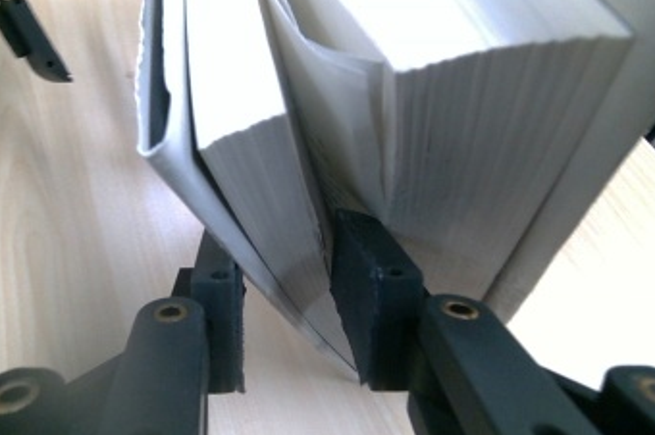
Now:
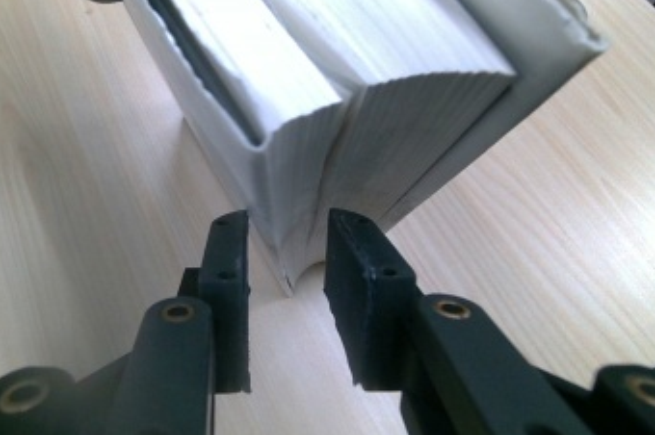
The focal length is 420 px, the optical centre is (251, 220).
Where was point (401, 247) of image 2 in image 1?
hidden
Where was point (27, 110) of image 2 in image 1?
[43, 171]
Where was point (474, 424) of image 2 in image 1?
on the gripper
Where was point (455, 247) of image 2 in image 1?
hidden
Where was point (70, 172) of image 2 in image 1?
[81, 251]
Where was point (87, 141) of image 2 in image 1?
[107, 217]
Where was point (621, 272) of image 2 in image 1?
out of view
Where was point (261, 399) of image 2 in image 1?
out of view
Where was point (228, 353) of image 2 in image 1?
on the gripper
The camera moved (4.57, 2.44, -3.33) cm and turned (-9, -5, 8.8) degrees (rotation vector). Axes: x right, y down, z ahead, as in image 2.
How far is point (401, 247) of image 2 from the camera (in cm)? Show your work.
In image 1: hidden, so can't triangulate
Depth ≈ 26.8 cm
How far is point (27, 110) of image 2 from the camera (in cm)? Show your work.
In image 1: (43, 171)
Lens distortion: small
Without the rotation = (43, 171) rotated by (9, 5, -8.8) degrees = (72, 136)
Shift in x = 72 - 27 = 45 px
Pixels from centre = 72 - 251 = -179 px
Depth = (focal length × move right - pixels from centre × move ahead) / shift = (420 × 4.57 - (-179) × (-3.33)) / 45 = (1919.4 - 596.07) / 45 = 1323.33 / 45 = 29.4 cm
